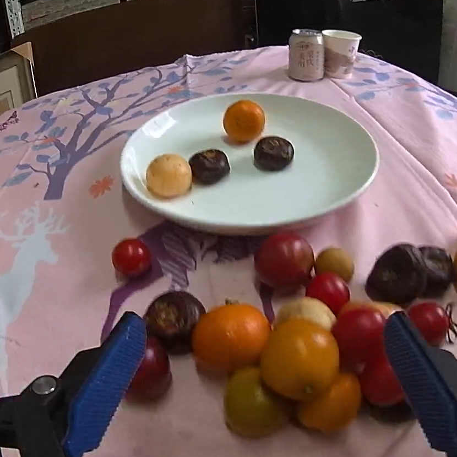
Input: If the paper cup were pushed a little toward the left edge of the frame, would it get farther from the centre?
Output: no
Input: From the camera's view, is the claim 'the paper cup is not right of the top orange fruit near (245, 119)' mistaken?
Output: yes
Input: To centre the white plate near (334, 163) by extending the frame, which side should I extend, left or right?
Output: right
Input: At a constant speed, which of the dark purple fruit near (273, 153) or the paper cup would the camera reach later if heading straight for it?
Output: the paper cup
